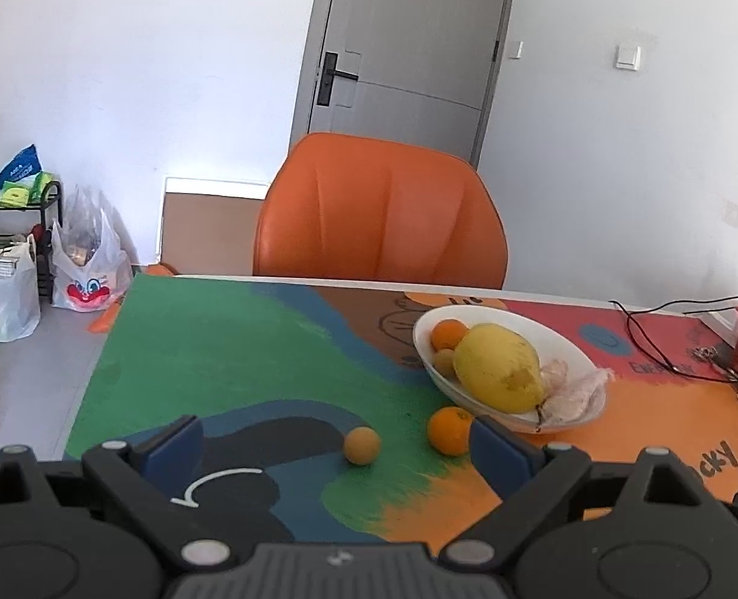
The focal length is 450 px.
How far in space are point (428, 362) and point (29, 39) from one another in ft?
6.648

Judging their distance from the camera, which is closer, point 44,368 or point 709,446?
point 709,446

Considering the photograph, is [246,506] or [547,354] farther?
[547,354]

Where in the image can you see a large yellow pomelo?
(496, 373)

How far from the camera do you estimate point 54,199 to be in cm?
149.8

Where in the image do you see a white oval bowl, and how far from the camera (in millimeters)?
(565, 346), 468 millimeters

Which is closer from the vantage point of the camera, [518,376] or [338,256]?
[518,376]

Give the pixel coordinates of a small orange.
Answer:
(449,334)

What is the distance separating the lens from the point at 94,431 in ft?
0.888

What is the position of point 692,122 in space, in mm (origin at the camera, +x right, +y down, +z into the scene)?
(887, -484, 921)

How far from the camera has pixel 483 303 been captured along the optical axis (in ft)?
2.046

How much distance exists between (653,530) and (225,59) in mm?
1918

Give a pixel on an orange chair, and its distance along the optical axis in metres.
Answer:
(379, 212), 0.848 metres

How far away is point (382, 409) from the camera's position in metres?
0.372

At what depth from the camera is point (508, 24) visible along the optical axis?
1.747m

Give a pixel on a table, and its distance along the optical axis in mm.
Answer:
(235, 346), 411 mm

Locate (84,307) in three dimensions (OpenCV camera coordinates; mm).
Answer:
(-1135, 25, 1552)

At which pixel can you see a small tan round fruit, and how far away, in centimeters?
(361, 445), 30.2 centimeters

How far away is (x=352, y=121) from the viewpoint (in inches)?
72.43

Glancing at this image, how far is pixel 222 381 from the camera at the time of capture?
361 millimetres

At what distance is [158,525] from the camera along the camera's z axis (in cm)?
6.1

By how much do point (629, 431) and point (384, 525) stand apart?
30.3cm

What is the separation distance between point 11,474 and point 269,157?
1.892 meters
